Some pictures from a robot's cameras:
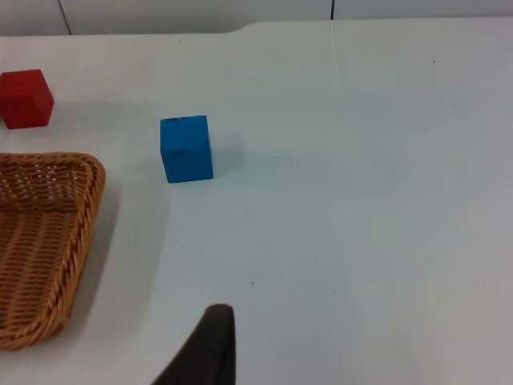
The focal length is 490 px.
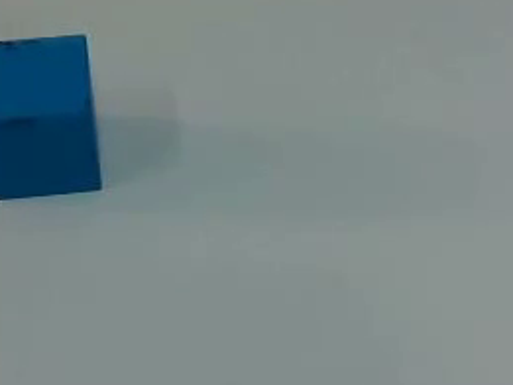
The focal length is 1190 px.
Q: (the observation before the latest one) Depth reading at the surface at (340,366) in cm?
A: 39.2
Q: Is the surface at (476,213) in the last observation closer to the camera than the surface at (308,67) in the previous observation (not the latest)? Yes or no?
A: Yes.
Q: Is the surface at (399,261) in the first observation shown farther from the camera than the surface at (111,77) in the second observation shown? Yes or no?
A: No.
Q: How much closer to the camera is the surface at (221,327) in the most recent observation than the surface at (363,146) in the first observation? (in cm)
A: 7.7
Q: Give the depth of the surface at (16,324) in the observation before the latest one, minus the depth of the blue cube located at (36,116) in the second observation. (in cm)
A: -8.2
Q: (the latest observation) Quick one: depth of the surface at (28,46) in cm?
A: 52.0
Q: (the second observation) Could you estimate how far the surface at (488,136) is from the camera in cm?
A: 55.3
